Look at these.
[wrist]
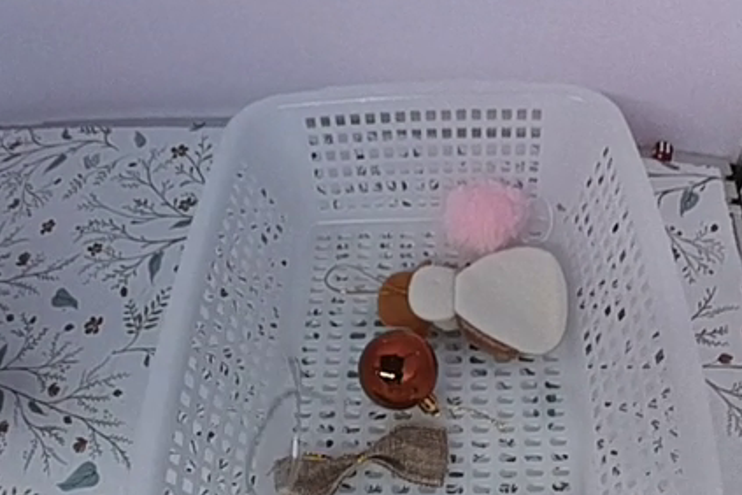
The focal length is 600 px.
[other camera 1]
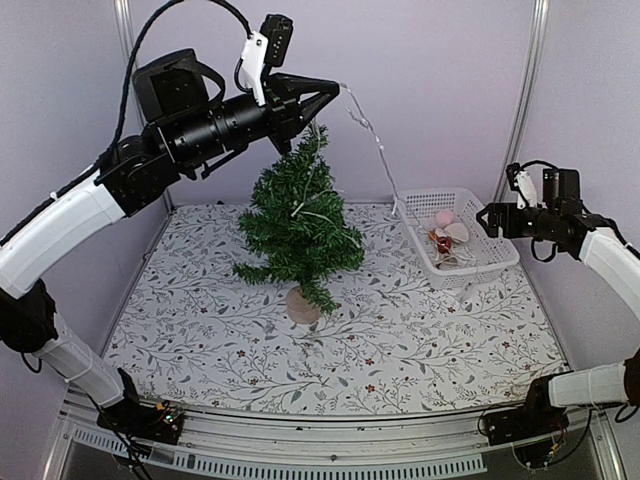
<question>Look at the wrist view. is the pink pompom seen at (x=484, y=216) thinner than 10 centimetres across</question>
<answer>Yes</answer>
